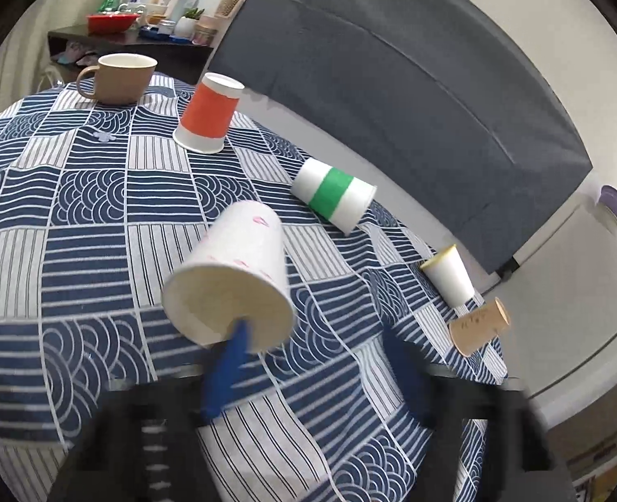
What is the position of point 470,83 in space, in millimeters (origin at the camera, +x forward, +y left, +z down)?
(438, -413, -436)

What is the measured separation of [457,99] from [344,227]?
1.721 feet

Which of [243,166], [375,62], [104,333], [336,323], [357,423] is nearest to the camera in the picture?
[104,333]

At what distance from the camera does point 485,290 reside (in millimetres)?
769

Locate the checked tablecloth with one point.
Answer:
[87,215]

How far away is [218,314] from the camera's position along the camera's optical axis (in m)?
0.124

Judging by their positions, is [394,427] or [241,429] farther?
[394,427]

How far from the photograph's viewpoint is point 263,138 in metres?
0.389

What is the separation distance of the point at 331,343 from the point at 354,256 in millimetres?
131

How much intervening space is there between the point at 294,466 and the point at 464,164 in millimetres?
730

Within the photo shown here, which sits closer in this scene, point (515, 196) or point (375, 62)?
point (375, 62)

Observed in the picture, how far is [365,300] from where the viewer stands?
0.260 metres

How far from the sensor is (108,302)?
0.120 meters

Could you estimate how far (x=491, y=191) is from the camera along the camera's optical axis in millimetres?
580

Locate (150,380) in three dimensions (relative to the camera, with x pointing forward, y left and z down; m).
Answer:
(0.108, 0.090, 0.072)

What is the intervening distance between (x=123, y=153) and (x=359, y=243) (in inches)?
12.15

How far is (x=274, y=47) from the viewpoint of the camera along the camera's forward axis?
20.03 inches

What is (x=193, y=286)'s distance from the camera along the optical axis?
0.365 ft
